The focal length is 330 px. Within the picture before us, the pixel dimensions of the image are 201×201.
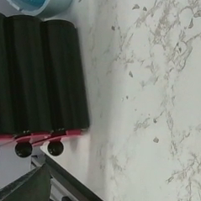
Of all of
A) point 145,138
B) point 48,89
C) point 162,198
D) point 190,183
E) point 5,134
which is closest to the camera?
point 190,183

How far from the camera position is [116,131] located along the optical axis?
19.90 inches

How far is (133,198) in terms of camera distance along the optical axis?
469 millimetres

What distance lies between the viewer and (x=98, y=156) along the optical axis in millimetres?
554

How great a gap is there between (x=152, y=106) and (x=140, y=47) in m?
0.08

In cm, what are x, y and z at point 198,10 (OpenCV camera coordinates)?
(10.8, -9.8, 35.8)

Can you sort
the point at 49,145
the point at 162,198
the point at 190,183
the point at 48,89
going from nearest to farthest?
1. the point at 190,183
2. the point at 162,198
3. the point at 48,89
4. the point at 49,145

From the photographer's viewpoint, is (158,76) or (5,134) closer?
(158,76)

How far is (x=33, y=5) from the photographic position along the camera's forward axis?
2.217ft

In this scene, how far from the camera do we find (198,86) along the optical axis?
357 mm

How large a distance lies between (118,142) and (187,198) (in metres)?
0.16

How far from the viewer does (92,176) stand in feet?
1.88

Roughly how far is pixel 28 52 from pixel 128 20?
0.17m

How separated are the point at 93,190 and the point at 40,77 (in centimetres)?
21.4

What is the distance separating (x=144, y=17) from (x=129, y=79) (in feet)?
0.29

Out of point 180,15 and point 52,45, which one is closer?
point 180,15

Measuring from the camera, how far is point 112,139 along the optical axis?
51.8 centimetres

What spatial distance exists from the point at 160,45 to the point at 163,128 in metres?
0.10

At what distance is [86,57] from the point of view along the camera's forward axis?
58.6 centimetres

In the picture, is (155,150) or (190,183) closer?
(190,183)

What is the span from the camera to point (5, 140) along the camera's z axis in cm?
51.2

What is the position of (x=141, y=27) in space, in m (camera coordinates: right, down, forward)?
(0.056, -0.098, 0.449)

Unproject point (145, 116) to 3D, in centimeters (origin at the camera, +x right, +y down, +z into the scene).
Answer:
(6.1, 2.2, 44.3)
